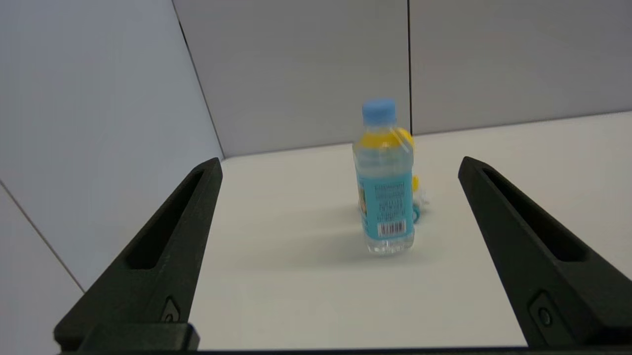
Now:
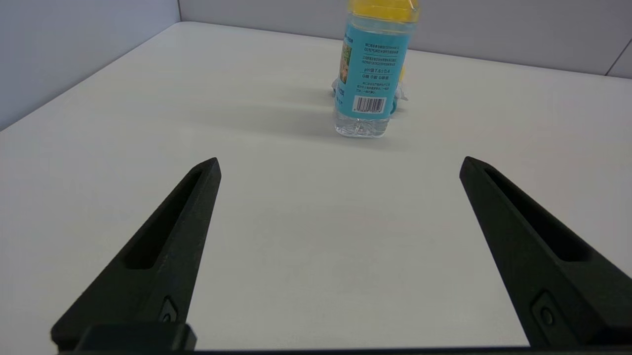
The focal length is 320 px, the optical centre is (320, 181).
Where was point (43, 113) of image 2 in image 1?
hidden
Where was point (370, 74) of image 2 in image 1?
[385, 206]
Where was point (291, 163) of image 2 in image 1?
[335, 297]
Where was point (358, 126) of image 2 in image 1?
[387, 245]
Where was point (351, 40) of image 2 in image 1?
[362, 184]
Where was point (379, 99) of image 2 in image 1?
[399, 222]
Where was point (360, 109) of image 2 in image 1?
[385, 232]
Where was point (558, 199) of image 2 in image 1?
hidden
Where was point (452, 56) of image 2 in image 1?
[466, 131]
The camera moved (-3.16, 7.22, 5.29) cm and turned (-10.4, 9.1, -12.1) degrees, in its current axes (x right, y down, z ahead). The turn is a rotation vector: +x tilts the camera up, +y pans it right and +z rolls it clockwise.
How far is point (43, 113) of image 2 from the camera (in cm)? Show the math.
Same point in image 1: hidden, so can't triangulate
Depth ≈ 31.8 cm
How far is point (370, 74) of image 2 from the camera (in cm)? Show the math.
Same point in image 1: (385, 206)
Lens distortion: small
Corrected for the turn = (385, 206) rotated by (10.4, -9.1, 12.1) degrees = (333, 156)
Disparity in y = 156 − 74 = 82 px
Pixels from centre = 156 − 181 = -25 px
Depth = (focal length × move down − pixels from centre × move ahead) ÷ disparity = (320 × 7.22 − (-25) × 5.29) ÷ 82 = (2310.4 − (-132.25)) ÷ 82 = 2442.65 ÷ 82 = 29.8 cm
